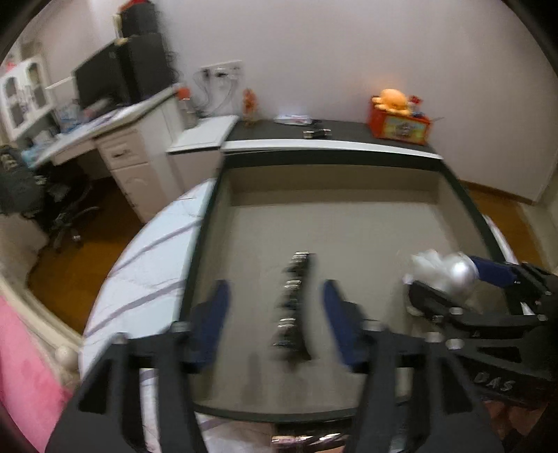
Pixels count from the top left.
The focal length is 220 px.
<question>I need the actual distance from the surface at (399, 294) to the surface at (102, 130), not the on-screen one. A rough figure will do.</question>
<answer>117 centimetres</answer>
<question>Determine whether the surface at (206, 185) or the surface at (437, 135) is closer to the camera.</question>
<answer>the surface at (206, 185)</answer>
<question>Let me know whether the surface at (102, 130) is farther from the camera than 200 centimetres.</question>
<answer>no</answer>
<question>Is the surface at (323, 210) in excess of 10 centimetres from the lens?</question>
<answer>yes</answer>
<question>the depth at the surface at (171, 199)? A rough figure will do.</question>
<answer>107 centimetres</answer>
<question>Please tell me whether the surface at (374, 176) or the surface at (399, 294) is farther from the camera.</question>
<answer>the surface at (374, 176)</answer>
